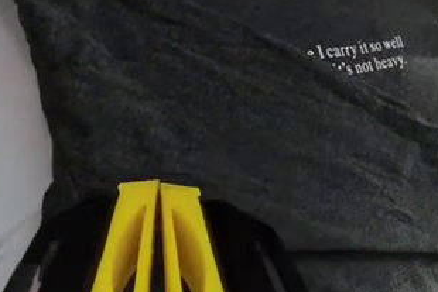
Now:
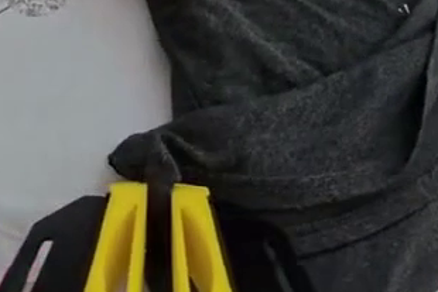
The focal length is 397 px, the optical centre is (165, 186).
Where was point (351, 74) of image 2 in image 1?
[243, 125]
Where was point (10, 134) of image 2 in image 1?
out of view
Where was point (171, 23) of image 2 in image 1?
[50, 93]
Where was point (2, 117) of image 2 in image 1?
out of view
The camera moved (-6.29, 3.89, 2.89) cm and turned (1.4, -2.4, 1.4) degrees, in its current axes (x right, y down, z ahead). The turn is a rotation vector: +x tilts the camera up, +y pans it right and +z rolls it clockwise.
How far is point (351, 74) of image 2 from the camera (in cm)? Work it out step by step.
In image 1: (243, 125)
Lens distortion: too large to triangulate
Depth: about 24.1 cm
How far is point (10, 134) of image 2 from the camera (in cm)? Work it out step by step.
In image 1: out of view, so can't triangulate
Depth: about 18.8 cm
